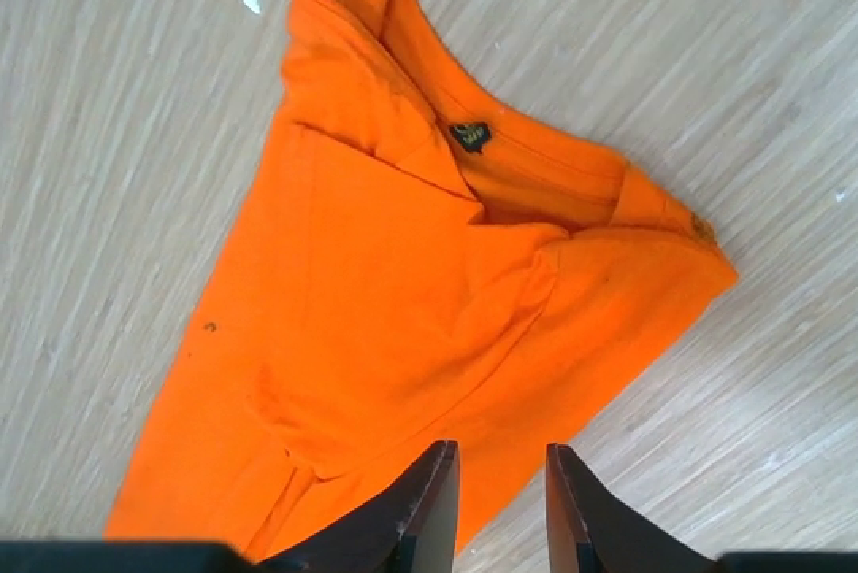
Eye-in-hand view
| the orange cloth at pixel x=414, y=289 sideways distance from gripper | Left by 4.3 cm |
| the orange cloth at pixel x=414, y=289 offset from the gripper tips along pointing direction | 14.2 cm |
